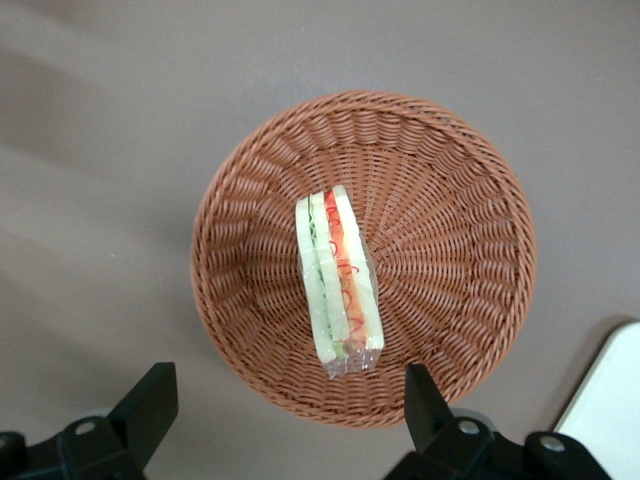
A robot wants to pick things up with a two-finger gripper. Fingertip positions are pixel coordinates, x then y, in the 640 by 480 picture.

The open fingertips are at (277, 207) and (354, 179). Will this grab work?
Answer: No

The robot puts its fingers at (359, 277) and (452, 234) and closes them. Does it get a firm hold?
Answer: No

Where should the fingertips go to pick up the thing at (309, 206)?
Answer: [[292, 288], [385, 257]]

